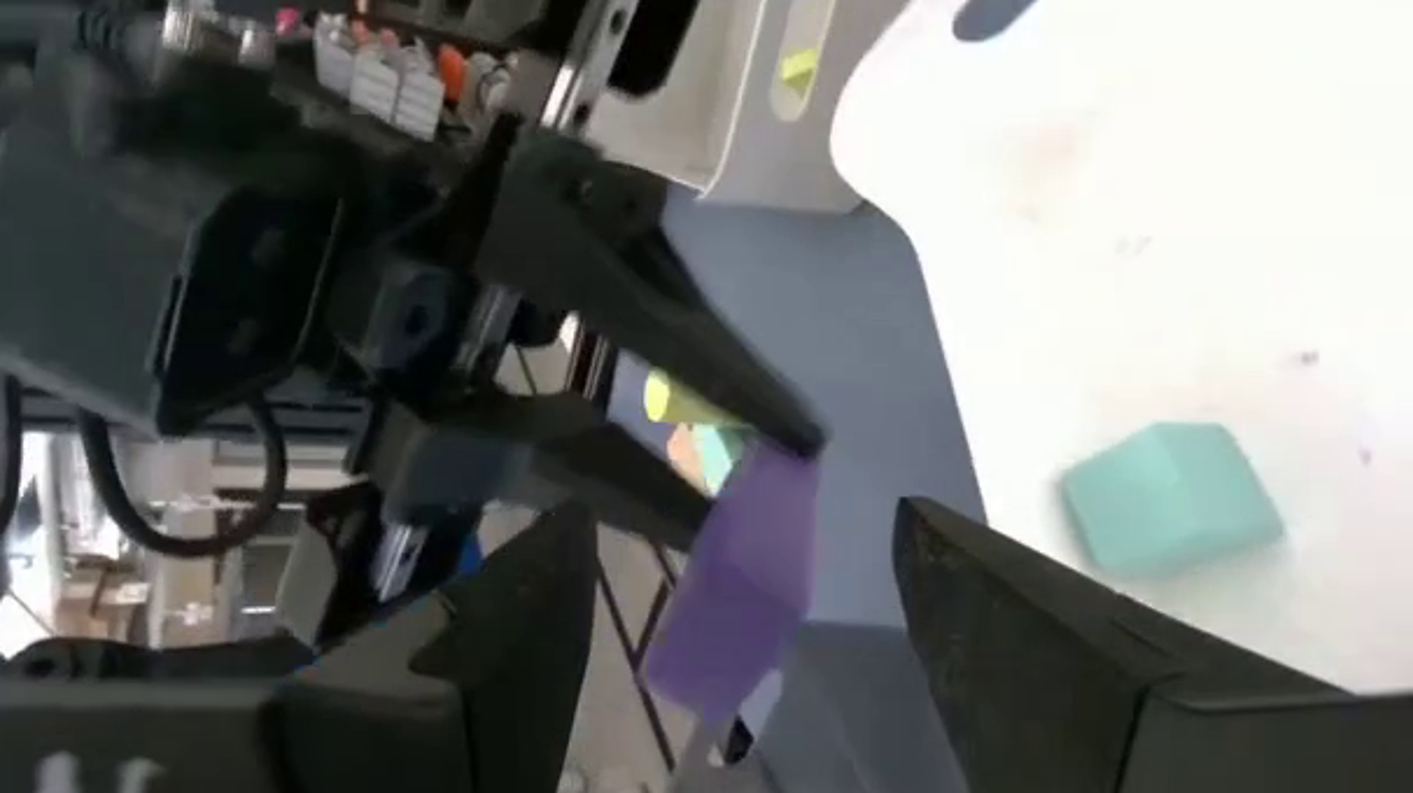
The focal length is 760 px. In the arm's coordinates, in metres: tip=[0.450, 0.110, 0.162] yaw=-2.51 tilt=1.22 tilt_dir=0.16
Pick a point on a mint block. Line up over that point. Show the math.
Mint block: at (1171, 493)
Going straight down, the gripper lands at: (1361, 501)
Offset right in the picture ≈ -0.022 m
Offset up in the picture ≈ 0.001 m
Picture right, in the arm's axes = (cos(yaw), sin(yaw)) = (cos(-2.51), sin(-2.51)) = (-0.807, -0.590)
Picture up, in the arm's axes = (-sin(yaw), cos(yaw)) = (0.590, -0.807)
Move = offset right × picture right + offset up × picture up = -0.022 × (-0.807, -0.590) + 0.001 × (0.590, -0.807) = (0.018, 0.012) m
New position = tip + move = (0.450, 0.110) + (0.018, 0.012) = (0.468, 0.122) m
Distance to move = √(0.018² + 0.012²) = 0.022 m
Lined up already (within 0.02 m)? 0.022 ≥ 0.02, so no
